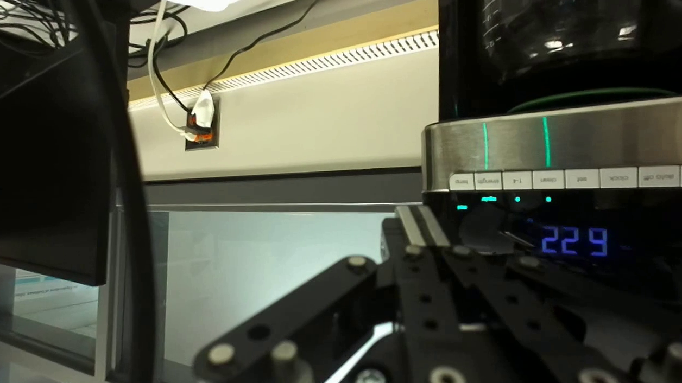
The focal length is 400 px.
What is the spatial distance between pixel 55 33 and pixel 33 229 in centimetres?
58.3

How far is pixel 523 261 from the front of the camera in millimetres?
124

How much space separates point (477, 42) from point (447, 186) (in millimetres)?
124

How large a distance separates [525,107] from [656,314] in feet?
0.667

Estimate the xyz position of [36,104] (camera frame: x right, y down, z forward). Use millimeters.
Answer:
(-508, -145, 666)

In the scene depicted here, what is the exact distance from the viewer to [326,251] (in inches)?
35.13

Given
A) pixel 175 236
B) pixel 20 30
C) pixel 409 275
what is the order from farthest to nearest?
1. pixel 175 236
2. pixel 20 30
3. pixel 409 275

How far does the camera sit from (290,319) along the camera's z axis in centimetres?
9.7

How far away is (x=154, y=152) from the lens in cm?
106.8

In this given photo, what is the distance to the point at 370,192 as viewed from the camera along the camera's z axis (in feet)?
2.392

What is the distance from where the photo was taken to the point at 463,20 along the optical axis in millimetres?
318

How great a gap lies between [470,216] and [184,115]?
86.4cm

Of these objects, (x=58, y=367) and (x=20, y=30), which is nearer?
(x=20, y=30)

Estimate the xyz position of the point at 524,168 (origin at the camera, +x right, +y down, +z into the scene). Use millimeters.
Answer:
(108, -13, 233)

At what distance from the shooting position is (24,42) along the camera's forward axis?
0.969 metres

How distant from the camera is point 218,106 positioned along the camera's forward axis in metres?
0.951

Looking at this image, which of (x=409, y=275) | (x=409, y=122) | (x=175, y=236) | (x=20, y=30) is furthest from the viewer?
(x=175, y=236)

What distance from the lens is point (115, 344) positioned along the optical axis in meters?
1.096

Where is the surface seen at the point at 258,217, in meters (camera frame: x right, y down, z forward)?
(-0.207, 0.066, 0.995)

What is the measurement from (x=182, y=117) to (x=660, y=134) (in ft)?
3.121

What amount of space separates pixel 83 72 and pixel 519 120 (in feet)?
1.906

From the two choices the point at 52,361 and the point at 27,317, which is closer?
the point at 52,361

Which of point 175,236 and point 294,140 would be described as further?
point 175,236
